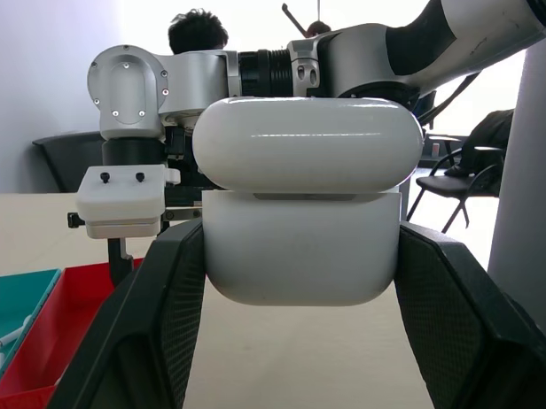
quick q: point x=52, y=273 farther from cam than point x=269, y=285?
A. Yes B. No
A.
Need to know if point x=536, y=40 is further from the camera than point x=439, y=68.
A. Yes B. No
B.
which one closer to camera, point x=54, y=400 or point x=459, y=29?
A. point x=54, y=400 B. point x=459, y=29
A.
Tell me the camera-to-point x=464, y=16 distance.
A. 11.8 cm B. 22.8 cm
B.
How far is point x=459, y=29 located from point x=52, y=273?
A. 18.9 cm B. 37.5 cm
B.
